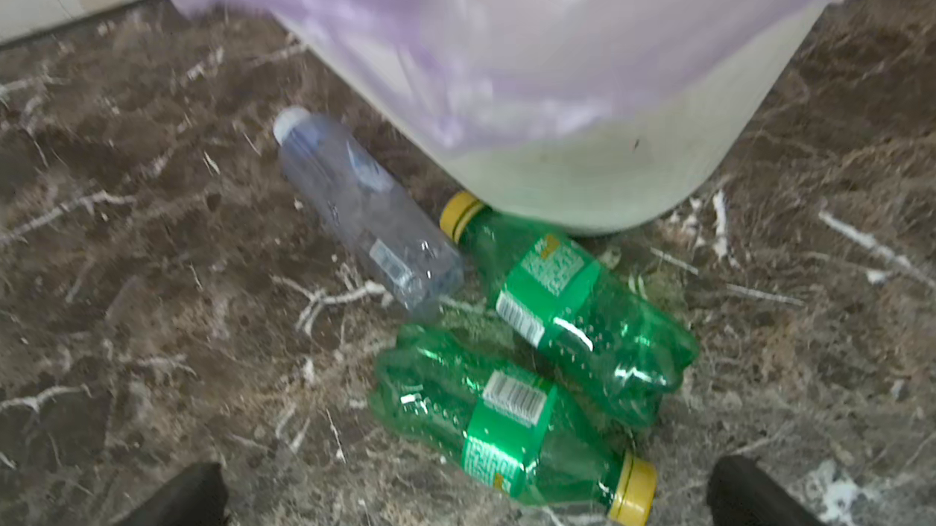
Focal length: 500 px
Tapping the white cap at (282, 125) on its left side as the camera sees it: will that move the white cap at (282, 125) away from the yellow cap at (629, 513)?
Answer:
no
To wedge a folded napkin into the gap between the yellow cap at (629, 513) and the white cap at (282, 125), which side of the white cap at (282, 125) should it go against, from the camera's view: left or right?
Answer:
right
Would a camera move just long enough to touch the yellow cap at (629, 513) be too short to touch the white cap at (282, 125)?
Answer:
yes
